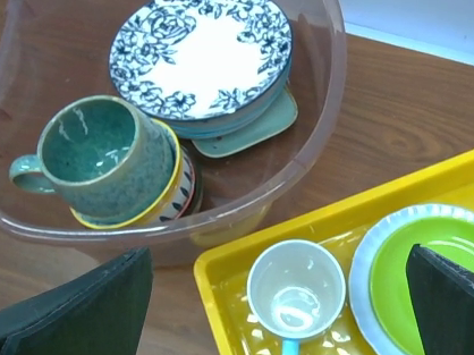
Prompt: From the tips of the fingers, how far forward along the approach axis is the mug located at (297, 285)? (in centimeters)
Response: 11.0

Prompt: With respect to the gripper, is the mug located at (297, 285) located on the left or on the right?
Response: right

